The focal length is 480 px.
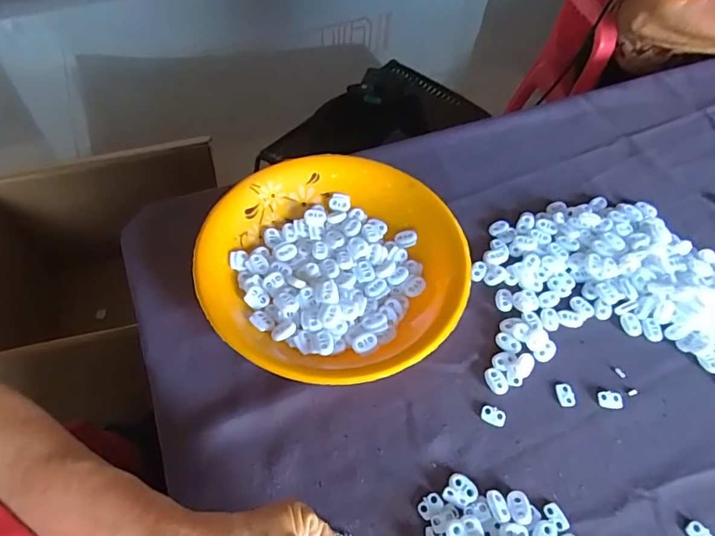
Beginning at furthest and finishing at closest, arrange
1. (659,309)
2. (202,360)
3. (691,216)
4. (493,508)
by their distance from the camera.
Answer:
1. (691,216)
2. (659,309)
3. (202,360)
4. (493,508)

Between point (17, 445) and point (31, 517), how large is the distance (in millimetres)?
42

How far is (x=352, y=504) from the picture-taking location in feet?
1.159

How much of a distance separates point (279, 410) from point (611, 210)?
0.404 metres

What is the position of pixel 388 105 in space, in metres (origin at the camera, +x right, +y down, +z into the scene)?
(0.054, -0.293, 0.861)

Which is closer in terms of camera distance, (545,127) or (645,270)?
(645,270)

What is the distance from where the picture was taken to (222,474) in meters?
0.358

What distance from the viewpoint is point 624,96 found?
0.654 meters

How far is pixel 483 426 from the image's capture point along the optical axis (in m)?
0.394

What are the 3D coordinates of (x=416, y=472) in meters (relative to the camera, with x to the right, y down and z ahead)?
(0.045, 0.157, 0.370)

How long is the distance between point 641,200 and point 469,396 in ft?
1.047

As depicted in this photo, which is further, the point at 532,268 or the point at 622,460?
the point at 532,268

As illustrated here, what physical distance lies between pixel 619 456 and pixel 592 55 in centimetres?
67.1

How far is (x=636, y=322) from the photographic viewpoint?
1.491ft

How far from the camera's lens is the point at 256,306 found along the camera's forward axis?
0.422m

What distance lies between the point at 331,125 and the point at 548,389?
24.83 inches

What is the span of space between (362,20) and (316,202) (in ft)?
7.744

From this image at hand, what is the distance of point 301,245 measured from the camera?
18.50 inches

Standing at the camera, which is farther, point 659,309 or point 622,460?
point 659,309

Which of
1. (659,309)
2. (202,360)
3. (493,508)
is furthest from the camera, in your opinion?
(659,309)

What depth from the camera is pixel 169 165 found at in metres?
0.887

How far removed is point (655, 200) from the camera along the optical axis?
55.2cm

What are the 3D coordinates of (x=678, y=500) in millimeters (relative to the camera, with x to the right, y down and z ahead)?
(242, 176, 375)
